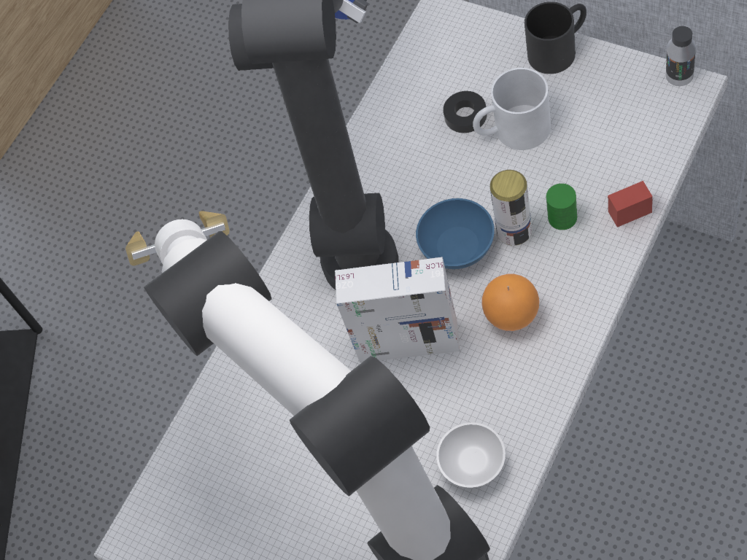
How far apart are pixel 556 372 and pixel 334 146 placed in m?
0.462

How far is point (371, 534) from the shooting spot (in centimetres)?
182.8

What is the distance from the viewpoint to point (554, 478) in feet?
8.561

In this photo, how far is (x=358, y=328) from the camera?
1.858 m

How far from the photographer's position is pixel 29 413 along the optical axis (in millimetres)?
2864

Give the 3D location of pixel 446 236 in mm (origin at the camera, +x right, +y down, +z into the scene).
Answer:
(110, -66, 2029)

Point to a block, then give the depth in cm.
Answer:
(629, 203), 195.7 cm

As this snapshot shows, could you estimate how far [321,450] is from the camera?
4.603 ft

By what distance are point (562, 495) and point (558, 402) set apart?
0.763 m

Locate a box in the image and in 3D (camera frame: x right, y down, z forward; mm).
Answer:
[397, 309], at (33, 40, 1815)

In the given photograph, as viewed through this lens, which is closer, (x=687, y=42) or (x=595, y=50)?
(x=687, y=42)

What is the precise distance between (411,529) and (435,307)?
1.183 feet

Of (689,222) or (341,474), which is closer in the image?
(341,474)

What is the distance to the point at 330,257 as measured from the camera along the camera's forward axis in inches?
79.05

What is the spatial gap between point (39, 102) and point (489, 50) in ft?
4.814

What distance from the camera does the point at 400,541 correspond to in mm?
1586

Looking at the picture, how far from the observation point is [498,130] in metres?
2.079

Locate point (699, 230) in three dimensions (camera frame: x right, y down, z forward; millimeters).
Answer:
(683, -103, 2815)

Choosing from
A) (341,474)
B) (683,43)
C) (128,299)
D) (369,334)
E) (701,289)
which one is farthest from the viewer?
(128,299)
